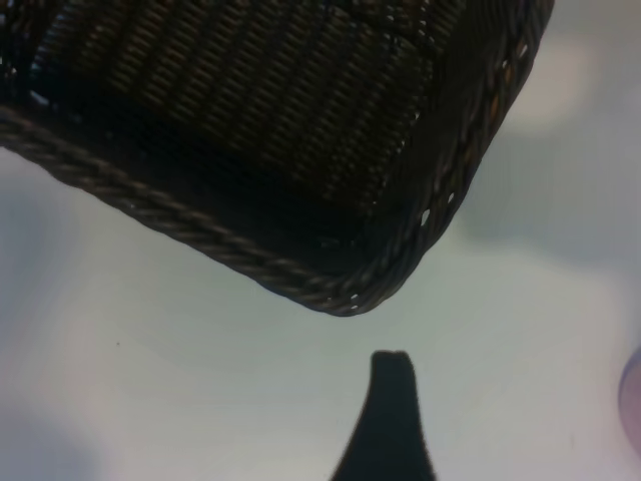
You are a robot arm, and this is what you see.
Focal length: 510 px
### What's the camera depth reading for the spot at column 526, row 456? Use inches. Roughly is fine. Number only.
12

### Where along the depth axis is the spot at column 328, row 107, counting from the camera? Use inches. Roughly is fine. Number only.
14

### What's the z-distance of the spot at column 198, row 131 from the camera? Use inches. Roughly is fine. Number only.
14

